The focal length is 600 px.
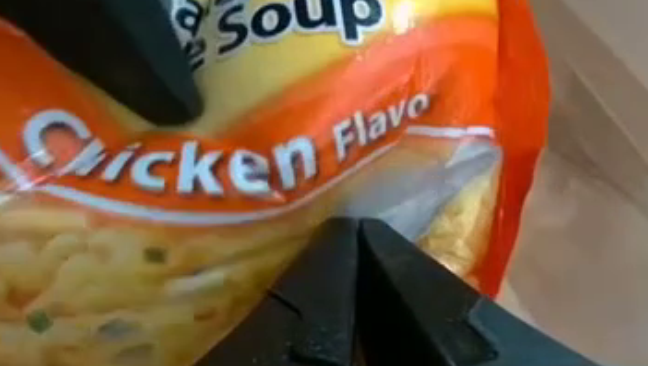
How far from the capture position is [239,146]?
9.7 centimetres

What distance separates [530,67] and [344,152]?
1.77 inches

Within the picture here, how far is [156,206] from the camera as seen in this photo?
96mm

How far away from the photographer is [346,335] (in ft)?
0.224

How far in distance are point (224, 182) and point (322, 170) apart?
16 mm

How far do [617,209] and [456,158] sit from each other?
7.7 cm

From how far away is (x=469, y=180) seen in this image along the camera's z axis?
0.352 feet

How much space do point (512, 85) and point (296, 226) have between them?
50 millimetres

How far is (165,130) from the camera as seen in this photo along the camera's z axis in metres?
0.098

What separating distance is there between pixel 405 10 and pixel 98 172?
0.057 meters

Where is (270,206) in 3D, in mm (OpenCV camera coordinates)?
(-9, 4, 99)

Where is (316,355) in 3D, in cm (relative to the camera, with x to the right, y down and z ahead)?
(-0.1, 1.8, 6.3)

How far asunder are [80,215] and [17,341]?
0.023 metres

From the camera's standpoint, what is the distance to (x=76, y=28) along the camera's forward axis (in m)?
0.081

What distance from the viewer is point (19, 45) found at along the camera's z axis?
0.094 m

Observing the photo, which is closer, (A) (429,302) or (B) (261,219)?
(A) (429,302)

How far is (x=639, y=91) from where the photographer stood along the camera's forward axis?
17.3cm

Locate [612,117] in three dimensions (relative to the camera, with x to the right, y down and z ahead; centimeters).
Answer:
(8.0, -1.8, 17.0)

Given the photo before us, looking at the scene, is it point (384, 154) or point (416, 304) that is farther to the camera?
point (384, 154)

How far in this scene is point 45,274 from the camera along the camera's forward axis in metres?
0.095
